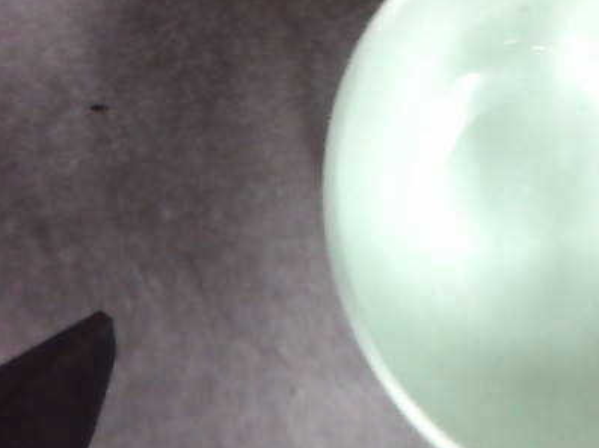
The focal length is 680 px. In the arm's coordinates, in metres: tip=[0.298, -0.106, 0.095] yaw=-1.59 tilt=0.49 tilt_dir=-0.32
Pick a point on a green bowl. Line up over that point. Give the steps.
Green bowl: at (587, 193)
Going straight down, the gripper lands at: (356, 313)
Gap right in the picture ~ 0.078 m
Gap up in the picture ~ 0.029 m
Picture right, in the arm's axes = (cos(yaw), sin(yaw)) = (cos(-1.59), sin(-1.59)) = (-0.019, -1.000)
Picture up, in the arm's axes = (-sin(yaw), cos(yaw)) = (1.000, -0.019)
Move = gap right * picture right + gap up * picture up = 0.078 * (-0.019, -1.000) + 0.029 * (1.000, -0.019) = (0.028, -0.079) m
New position = tip + move = (0.298, -0.106) + (0.028, -0.079) = (0.326, -0.185) m
Distance to move = sqrt(0.028**2 + (-0.079)**2) = 0.084 m
Lined up before moving (within 0.02 m)? 0.084 >= 0.02, so no
